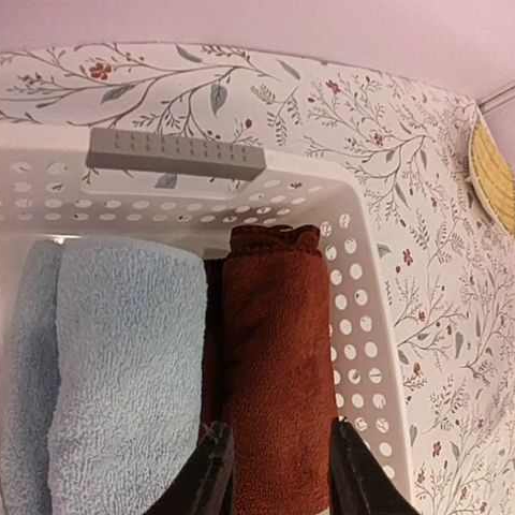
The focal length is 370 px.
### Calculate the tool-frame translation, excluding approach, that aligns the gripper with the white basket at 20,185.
11 cm to the left / 6 cm up

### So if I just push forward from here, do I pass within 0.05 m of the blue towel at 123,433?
no

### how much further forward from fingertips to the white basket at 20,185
around 6 cm

